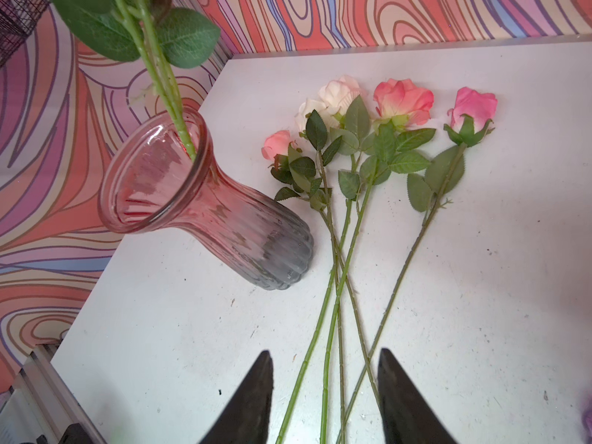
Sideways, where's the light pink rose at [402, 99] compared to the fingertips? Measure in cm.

11.6 cm right

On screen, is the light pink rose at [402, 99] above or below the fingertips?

above

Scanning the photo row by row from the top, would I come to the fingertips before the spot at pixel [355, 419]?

yes

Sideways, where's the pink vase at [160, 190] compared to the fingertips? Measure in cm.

13.6 cm left

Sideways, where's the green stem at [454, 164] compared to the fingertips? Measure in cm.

17.3 cm right

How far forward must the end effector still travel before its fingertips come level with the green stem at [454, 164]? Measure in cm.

24.5 cm

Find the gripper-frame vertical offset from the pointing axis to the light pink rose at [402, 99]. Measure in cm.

7.5 cm up

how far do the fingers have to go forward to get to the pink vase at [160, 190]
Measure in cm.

14.4 cm

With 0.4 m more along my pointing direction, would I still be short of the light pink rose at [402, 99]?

no

